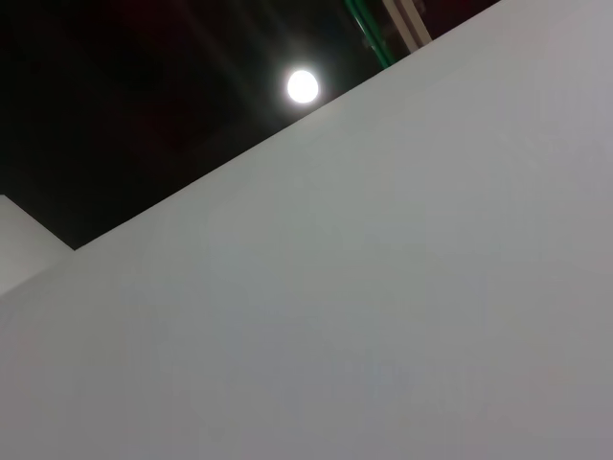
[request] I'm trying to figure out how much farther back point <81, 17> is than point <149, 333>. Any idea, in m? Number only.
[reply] 2.66
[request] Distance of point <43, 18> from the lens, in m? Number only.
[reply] 3.59
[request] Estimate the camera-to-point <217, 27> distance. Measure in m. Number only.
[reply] 3.64
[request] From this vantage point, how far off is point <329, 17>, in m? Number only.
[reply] 3.60
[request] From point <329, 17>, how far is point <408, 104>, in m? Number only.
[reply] 2.76
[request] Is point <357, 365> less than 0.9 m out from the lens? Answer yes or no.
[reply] Yes.
